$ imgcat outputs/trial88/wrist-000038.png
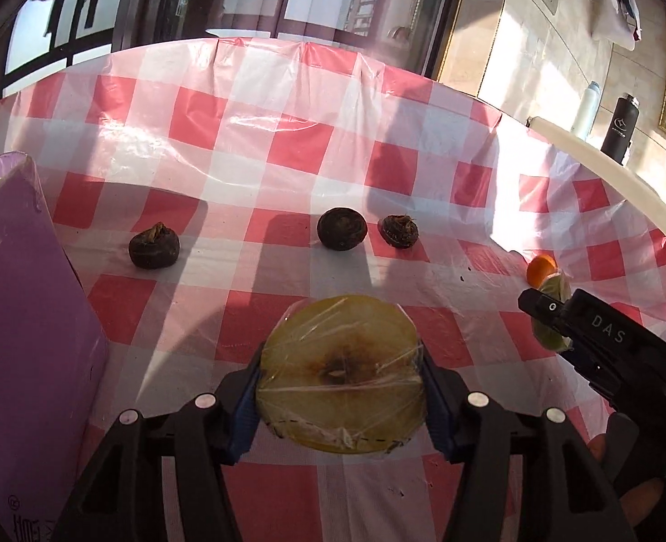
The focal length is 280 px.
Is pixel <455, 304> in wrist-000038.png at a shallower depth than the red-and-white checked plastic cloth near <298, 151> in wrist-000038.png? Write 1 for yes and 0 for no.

1

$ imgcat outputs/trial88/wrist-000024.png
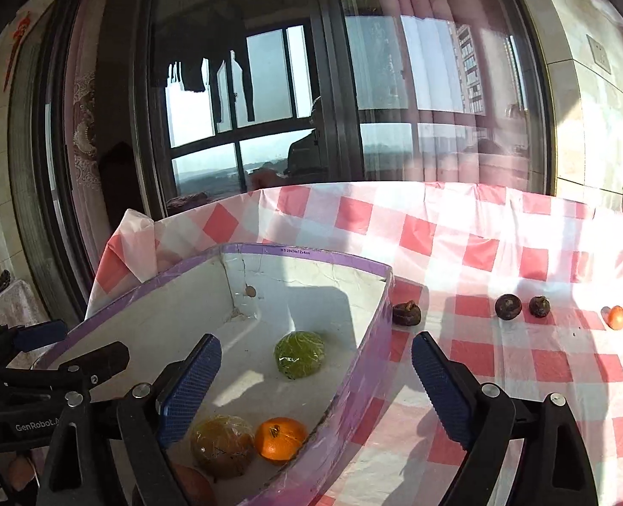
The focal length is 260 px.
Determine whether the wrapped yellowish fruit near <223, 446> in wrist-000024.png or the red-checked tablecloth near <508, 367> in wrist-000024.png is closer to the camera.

the wrapped yellowish fruit

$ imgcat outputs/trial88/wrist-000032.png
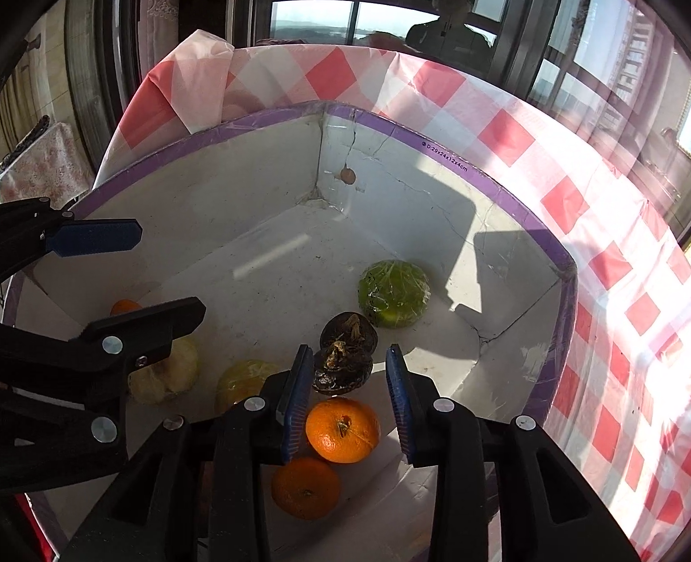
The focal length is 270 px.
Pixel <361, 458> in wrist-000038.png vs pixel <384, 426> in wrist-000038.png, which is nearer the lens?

pixel <384, 426> in wrist-000038.png

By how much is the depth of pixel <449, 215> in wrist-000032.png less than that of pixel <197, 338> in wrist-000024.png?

13.2 cm

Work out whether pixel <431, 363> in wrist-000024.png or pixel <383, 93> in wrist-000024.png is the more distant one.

pixel <383, 93> in wrist-000024.png

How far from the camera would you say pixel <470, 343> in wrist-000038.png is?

roughly 19.0 cm

